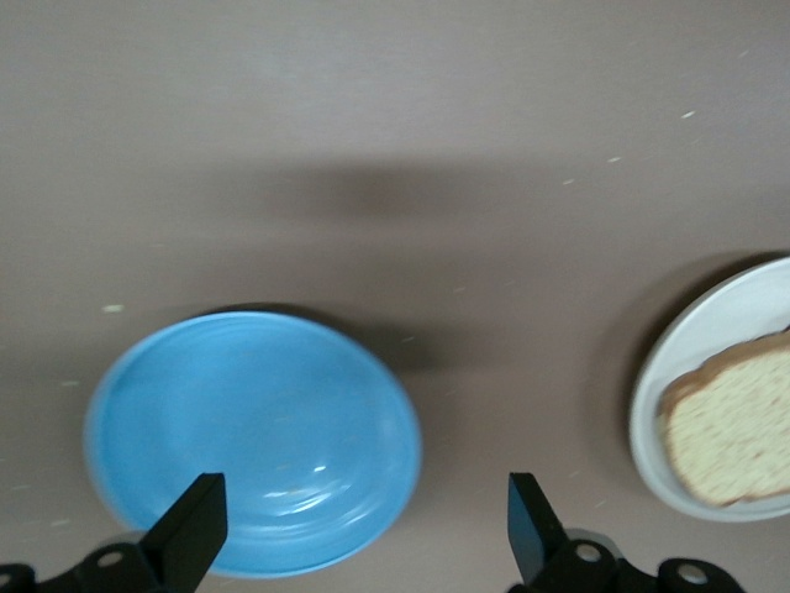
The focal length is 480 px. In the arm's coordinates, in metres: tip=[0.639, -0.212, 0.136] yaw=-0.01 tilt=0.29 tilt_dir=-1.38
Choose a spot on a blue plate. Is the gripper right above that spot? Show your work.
Blue plate: at (269, 400)
Where the gripper would land: (367, 316)
Gap right in the picture ~ -0.065 m
Gap up in the picture ~ -0.053 m
Picture right, in the arm's axes = (cos(yaw), sin(yaw)) = (cos(-0.01), sin(-0.01)) = (1.000, -0.010)
Picture up, in the arm's axes = (-sin(yaw), cos(yaw)) = (0.010, 1.000)
Move = gap right * picture right + gap up * picture up = -0.065 * (1.000, -0.010) + (-0.053) * (0.010, 1.000) = (-0.066, -0.052) m
New position = tip + move = (0.639, -0.212) + (-0.066, -0.052) = (0.573, -0.264) m
Distance to move = sqrt((-0.066)**2 + (-0.052)**2) = 0.084 m
Lined up (within 0.02 m)? 0.084 >= 0.02, so no
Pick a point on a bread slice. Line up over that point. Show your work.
Bread slice: at (725, 413)
Where the gripper would land: (367, 316)
Gap right in the picture ~ 0.240 m
Gap up in the picture ~ -0.076 m
Picture right, in the arm's axes = (cos(yaw), sin(yaw)) = (cos(-0.01), sin(-0.01)) = (1.000, -0.010)
Picture up, in the arm's axes = (-sin(yaw), cos(yaw)) = (0.010, 1.000)
Move = gap right * picture right + gap up * picture up = 0.240 * (1.000, -0.010) + (-0.076) * (0.010, 1.000) = (0.239, -0.078) m
New position = tip + move = (0.639, -0.212) + (0.239, -0.078) = (0.878, -0.290) m
Distance to move = sqrt(0.239**2 + (-0.078)**2) = 0.251 m
Already lined up (within 0.02 m)? 0.251 >= 0.02, so no
